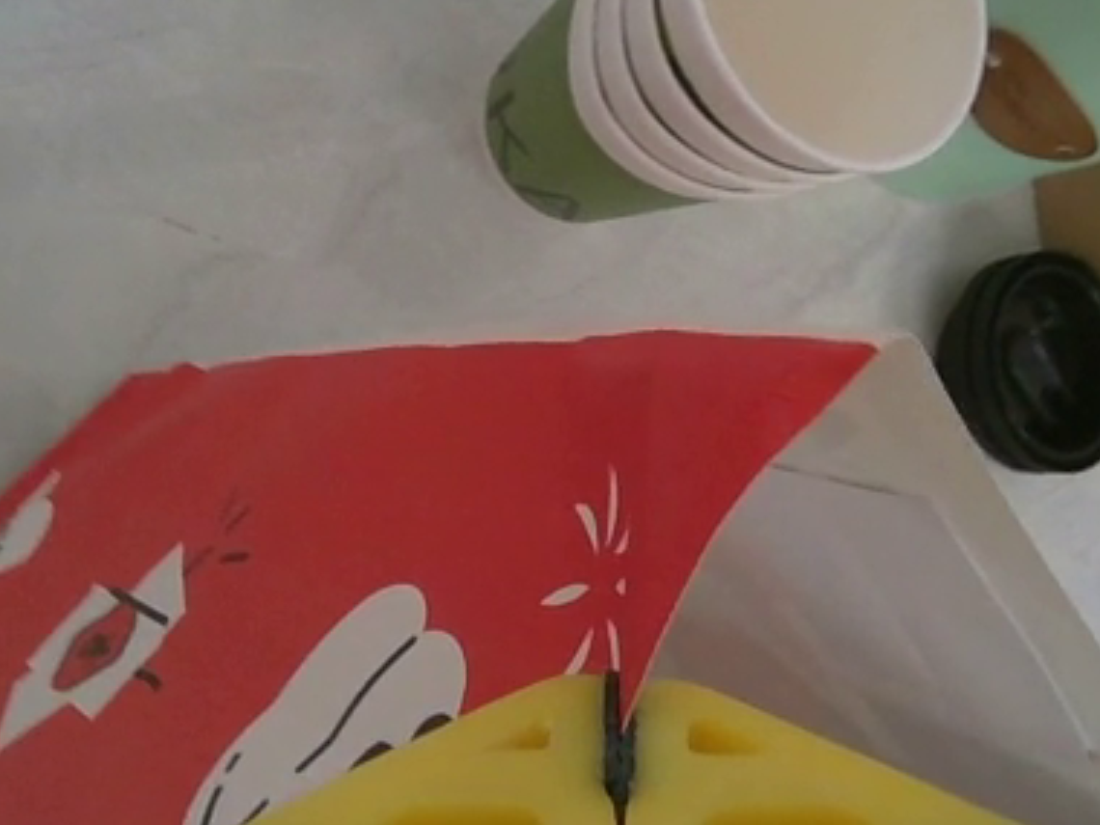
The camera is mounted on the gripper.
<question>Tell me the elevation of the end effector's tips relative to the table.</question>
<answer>The tips are 0.269 meters up.</answer>
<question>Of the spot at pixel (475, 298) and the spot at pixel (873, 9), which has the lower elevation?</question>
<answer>It's the spot at pixel (475, 298).</answer>
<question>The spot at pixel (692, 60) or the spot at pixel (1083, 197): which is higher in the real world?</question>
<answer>The spot at pixel (692, 60) is higher.</answer>
